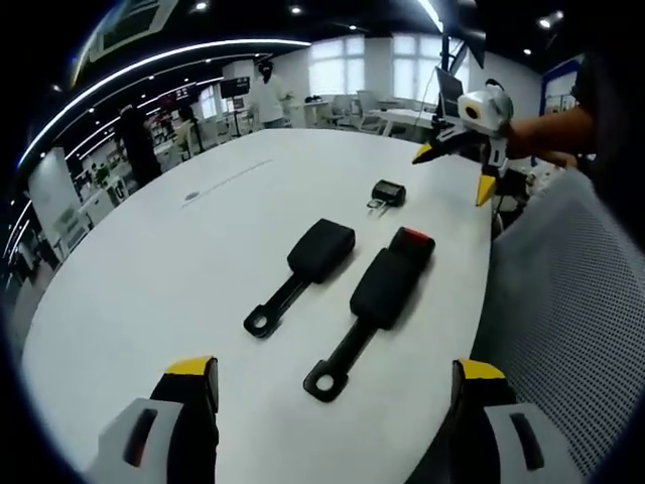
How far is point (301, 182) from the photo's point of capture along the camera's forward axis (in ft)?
1.339

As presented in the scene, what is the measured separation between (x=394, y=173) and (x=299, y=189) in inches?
8.25

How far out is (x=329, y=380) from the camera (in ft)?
0.515

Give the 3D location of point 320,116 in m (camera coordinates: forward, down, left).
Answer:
(3.368, -2.618, 0.223)

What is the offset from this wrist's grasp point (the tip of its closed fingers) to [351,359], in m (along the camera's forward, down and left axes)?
(0.055, 0.029, -0.012)

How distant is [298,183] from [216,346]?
0.332 meters

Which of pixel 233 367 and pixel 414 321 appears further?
pixel 414 321

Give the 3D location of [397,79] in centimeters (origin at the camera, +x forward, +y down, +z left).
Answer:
(291.0, -340.1, -122.9)

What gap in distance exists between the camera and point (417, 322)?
194 millimetres

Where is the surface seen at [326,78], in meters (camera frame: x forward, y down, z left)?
(3.379, -3.797, 0.148)

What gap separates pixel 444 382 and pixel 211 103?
5.602m

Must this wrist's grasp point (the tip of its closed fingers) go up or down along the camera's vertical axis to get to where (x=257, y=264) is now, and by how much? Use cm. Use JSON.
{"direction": "up", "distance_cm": 5.0}

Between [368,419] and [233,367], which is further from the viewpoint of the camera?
[233,367]

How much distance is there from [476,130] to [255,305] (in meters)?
0.426

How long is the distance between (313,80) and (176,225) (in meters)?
4.934

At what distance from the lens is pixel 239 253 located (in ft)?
0.884

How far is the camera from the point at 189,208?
1.224 feet

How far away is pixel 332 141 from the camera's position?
2.085 feet

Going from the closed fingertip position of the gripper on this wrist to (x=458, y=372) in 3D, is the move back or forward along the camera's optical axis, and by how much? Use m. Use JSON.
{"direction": "back", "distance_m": 0.034}

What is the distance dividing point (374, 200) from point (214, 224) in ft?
0.900

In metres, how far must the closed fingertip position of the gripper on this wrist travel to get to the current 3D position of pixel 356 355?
0.067

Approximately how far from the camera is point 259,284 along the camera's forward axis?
0.232 metres

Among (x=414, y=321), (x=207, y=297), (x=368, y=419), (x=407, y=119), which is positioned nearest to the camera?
(x=368, y=419)

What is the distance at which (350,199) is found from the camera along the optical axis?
354 mm

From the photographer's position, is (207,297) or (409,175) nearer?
(207,297)

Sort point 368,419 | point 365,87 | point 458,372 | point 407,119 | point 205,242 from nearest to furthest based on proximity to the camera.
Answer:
point 458,372 → point 368,419 → point 205,242 → point 407,119 → point 365,87

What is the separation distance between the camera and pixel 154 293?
221 mm
